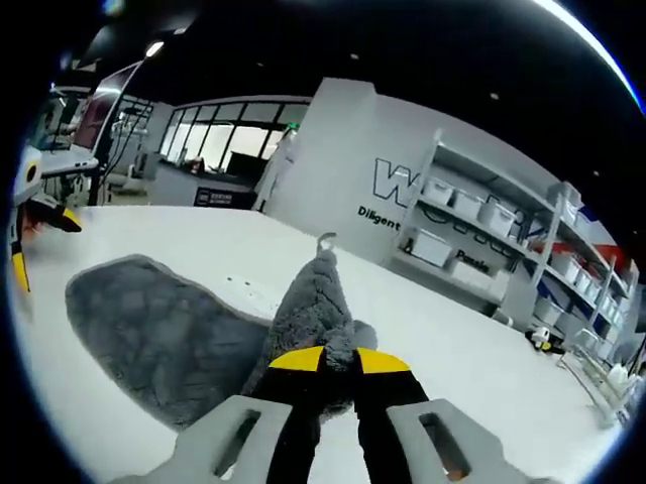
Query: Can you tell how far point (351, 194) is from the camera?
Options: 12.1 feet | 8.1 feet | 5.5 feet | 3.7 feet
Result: 8.1 feet
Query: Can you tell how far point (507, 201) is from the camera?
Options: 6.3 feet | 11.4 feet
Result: 6.3 feet
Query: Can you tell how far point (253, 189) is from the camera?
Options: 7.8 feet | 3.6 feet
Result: 7.8 feet
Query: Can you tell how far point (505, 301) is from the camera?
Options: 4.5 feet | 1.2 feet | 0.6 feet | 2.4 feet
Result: 4.5 feet
